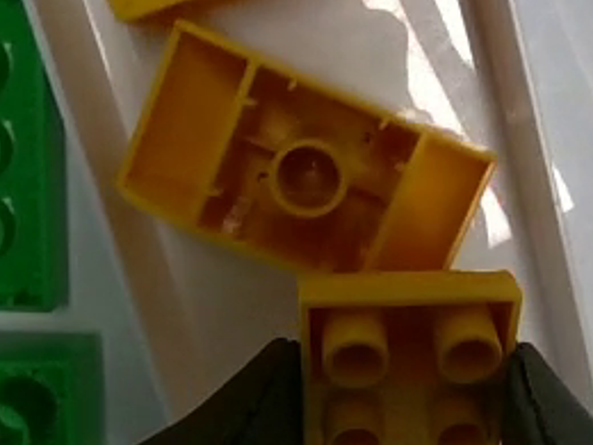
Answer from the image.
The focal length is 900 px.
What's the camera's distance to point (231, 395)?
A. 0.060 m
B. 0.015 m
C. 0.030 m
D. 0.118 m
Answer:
D.
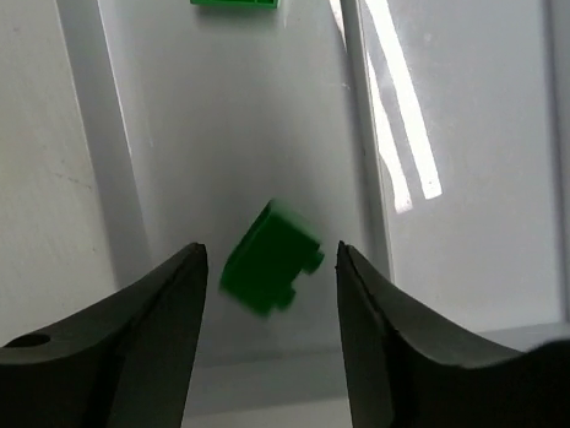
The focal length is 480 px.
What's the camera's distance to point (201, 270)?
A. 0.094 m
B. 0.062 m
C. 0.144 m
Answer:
C.
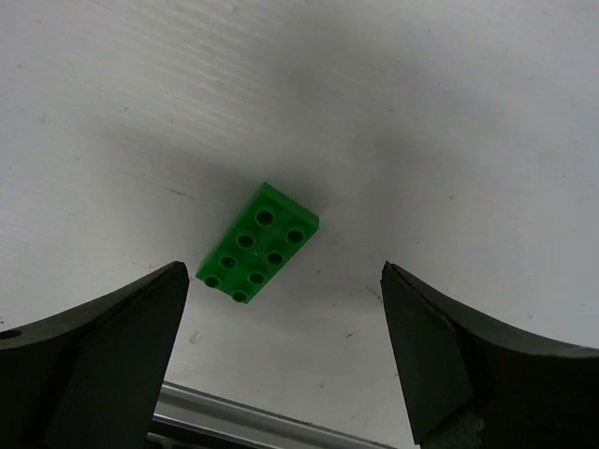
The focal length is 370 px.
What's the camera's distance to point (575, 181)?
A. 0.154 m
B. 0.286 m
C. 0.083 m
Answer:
A.
